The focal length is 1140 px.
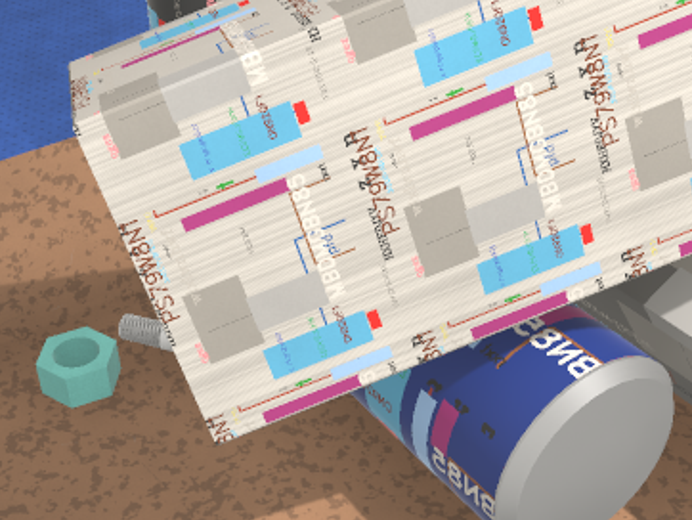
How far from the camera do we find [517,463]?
0.30m

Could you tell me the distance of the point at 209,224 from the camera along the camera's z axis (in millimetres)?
272

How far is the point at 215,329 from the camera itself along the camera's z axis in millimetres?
283

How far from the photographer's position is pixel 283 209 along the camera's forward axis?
275mm

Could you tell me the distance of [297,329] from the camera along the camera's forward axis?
0.29 m

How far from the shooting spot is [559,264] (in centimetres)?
29.9

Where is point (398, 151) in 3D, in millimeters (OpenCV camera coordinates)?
(12, -26, 277)

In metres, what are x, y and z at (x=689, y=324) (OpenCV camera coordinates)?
(0.097, 0.018, 0.330)

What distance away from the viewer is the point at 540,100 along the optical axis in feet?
0.92

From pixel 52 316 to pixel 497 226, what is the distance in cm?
20.8

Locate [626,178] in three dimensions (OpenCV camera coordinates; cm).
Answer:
(7.0, -2.0, 29.4)

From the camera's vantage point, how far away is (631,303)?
0.35m

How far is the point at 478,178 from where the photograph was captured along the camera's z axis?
0.28 metres
